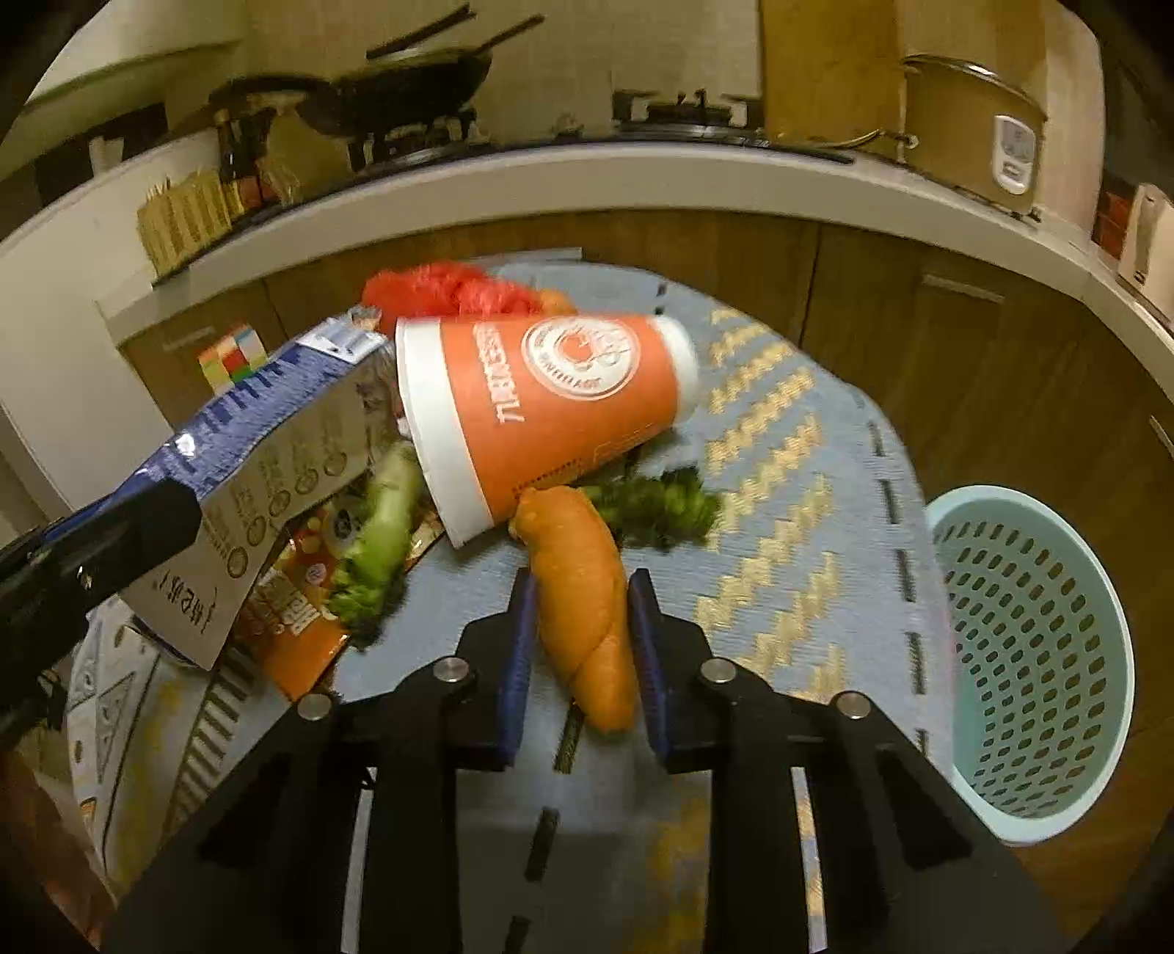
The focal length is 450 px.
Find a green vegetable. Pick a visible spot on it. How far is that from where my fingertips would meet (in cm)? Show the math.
Where the fingertips would meet: at (588, 602), depth ≈ 12.9 cm
Green vegetable: at (662, 511), depth ≈ 16.7 cm
Forward = object depth - fingertip depth = 16.7 - 12.9 = 3.8 cm
Right of the fingertips ≈ 2.8 cm
Down from the fingertips ≈ -2.4 cm
Straight-line distance = √(forward² + right² + down²) = √(3.8² + 2.8² + (-2.4)²) = 5.3 cm
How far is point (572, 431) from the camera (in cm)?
17.3
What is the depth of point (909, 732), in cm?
11.1
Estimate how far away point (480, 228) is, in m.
0.360
